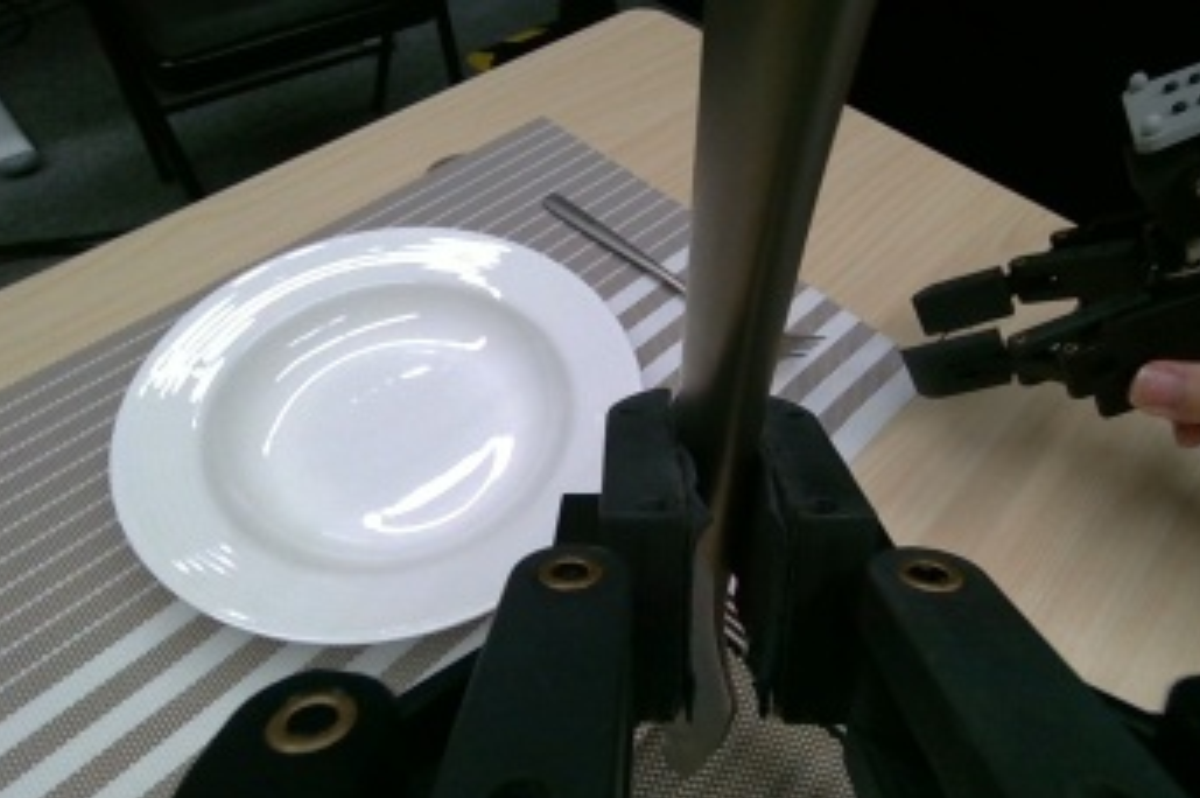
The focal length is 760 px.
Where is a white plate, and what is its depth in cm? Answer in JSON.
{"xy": [358, 432], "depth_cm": 33.6}
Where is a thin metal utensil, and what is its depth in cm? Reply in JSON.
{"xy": [589, 225], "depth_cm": 43.7}
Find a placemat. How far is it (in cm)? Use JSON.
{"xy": [78, 680], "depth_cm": 27.4}
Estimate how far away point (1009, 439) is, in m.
0.367
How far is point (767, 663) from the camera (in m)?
0.084
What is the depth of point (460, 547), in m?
0.297
